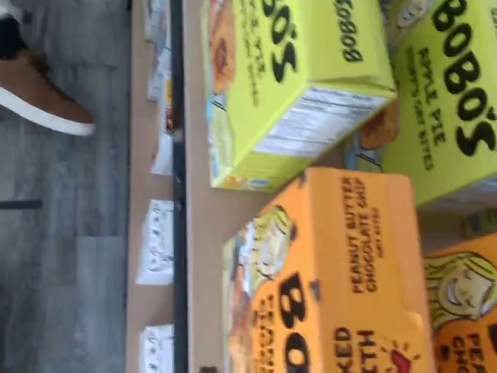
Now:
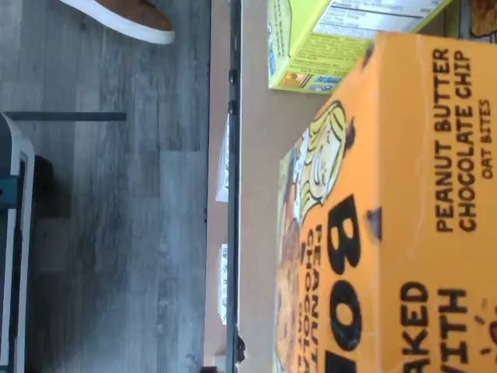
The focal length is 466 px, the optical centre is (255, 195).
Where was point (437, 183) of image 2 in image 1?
[351, 262]
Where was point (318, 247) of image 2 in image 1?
[271, 311]
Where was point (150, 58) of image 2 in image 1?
[69, 149]
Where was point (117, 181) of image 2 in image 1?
[30, 270]
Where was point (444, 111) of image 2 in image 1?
[351, 216]
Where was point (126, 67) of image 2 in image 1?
[44, 156]
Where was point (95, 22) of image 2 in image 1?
[14, 115]
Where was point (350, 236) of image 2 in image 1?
[299, 300]
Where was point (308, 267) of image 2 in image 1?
[262, 328]
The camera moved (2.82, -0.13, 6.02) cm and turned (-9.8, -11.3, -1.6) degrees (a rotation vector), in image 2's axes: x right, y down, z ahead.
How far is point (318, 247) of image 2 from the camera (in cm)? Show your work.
Same point in image 1: (271, 311)
Lens distortion: small
Corrected for the turn = (271, 311) rotated by (9.8, 11.3, 1.6) degrees = (361, 232)
Parallax in x = 361 − 318 = 43 px
Pixels from centre = 361 − 255 = 106 px
Depth = (focal length × move right − pixels from centre × move ahead) ÷ parallax = (466 × 2.82 − 106 × 6.02) ÷ 43 = (1314.12 − 638.12) ÷ 43 = 676 ÷ 43 = 15.7 cm
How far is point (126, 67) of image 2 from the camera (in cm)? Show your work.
Same point in image 1: (44, 156)
Lens distortion: small
Corrected for the turn = (44, 156) rotated by (9.8, 11.3, 1.6) degrees = (145, 74)
Parallax in x = 145 − 126 = 19 px
Pixels from centre = 145 − 255 = -110 px
Depth = (focal length × move right − pixels from centre × move ahead) ÷ parallax = (466 × 2.82 − (-110) × 6.02) ÷ 19 = (1314.12 − (-662.2)) ÷ 19 = 1976.32 ÷ 19 = 104.0 cm
